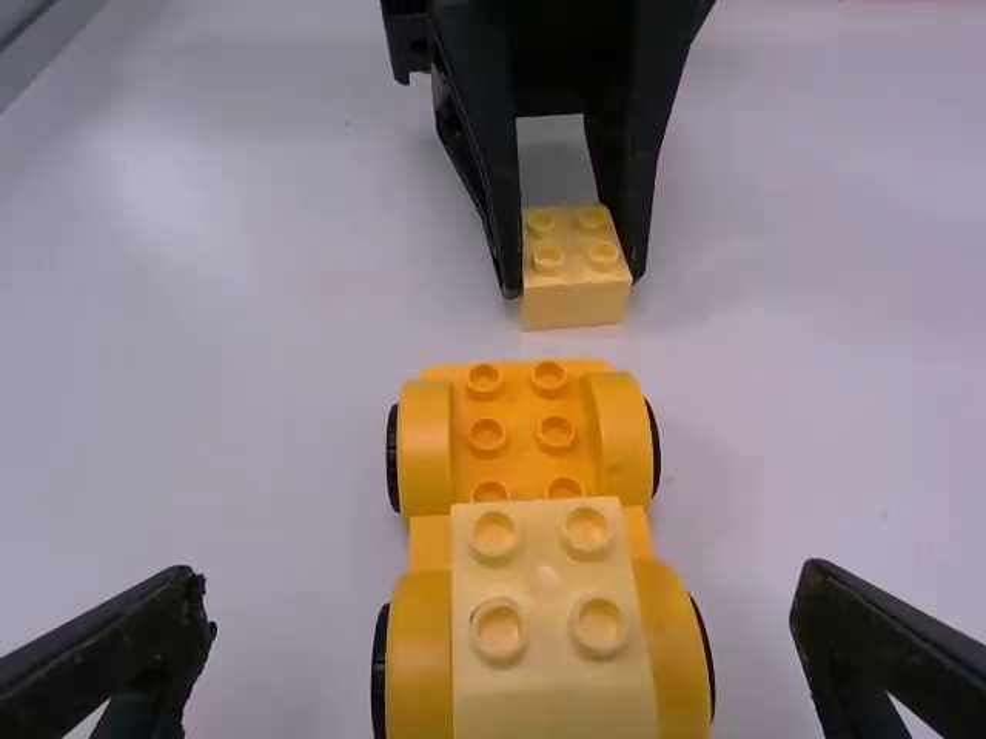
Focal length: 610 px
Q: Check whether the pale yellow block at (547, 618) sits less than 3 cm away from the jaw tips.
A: yes
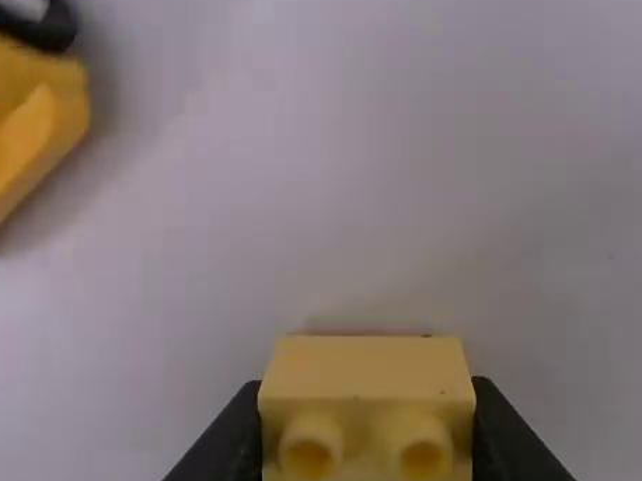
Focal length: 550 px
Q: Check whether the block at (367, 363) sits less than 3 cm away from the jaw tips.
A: yes
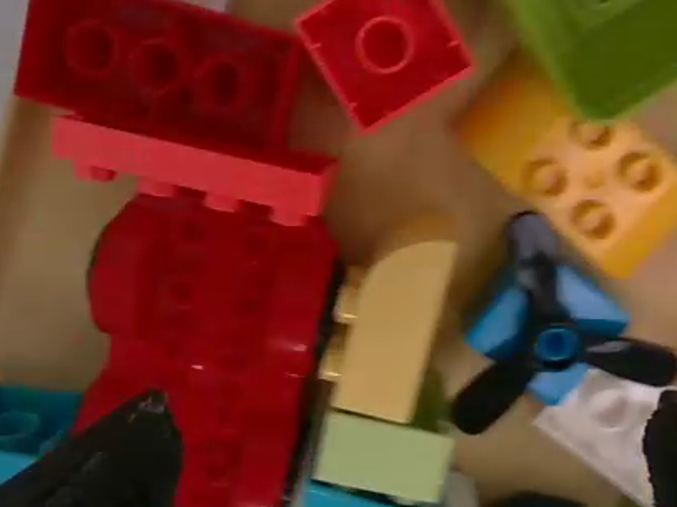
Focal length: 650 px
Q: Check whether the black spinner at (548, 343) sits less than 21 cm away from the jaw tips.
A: yes
